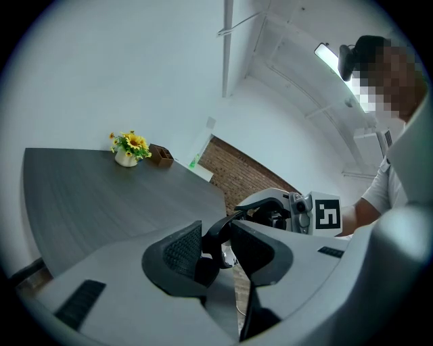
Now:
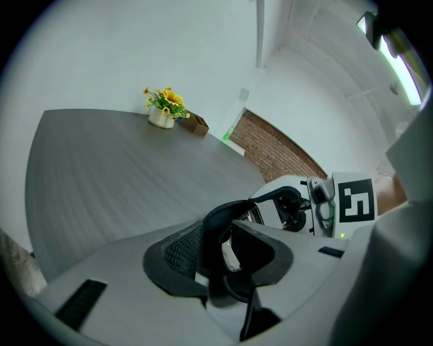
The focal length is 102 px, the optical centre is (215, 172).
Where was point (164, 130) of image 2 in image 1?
[129, 169]
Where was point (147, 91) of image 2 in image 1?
[112, 136]
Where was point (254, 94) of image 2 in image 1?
[221, 122]
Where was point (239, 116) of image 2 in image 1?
[207, 142]
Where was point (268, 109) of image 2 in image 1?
[233, 135]
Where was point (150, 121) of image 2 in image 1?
[116, 160]
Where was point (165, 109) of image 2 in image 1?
[128, 152]
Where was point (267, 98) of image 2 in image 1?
[232, 125]
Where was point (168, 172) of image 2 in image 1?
[128, 217]
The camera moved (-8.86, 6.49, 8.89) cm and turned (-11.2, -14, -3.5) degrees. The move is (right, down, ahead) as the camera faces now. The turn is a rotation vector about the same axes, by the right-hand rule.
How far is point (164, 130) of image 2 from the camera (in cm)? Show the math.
Match in image 1: (129, 169)
Lens distortion: too large to triangulate
Estimated depth: about 40.7 cm
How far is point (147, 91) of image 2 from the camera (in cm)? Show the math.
Match in image 1: (112, 136)
Lens distortion: too large to triangulate
Estimated depth: about 30.1 cm
